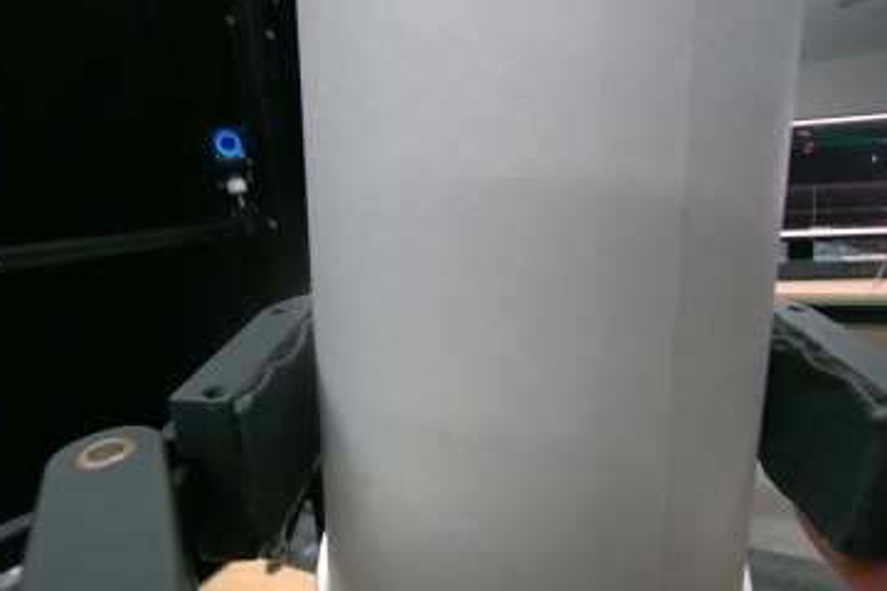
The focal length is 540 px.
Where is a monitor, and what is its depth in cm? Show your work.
Position in the image: (863, 190)
Edges: (857, 117), (867, 237)
Apparent size = √((867 − 857)² + (237 − 117)²) = 120 px
Actual size ≈ 34.7 cm
Distance from the camera = focal length × actual size ÷ apparent size = 540 × 34.7 ÷ 120 = 156.2 cm
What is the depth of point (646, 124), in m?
0.053
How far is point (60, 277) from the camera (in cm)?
102.2
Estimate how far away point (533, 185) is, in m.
0.054
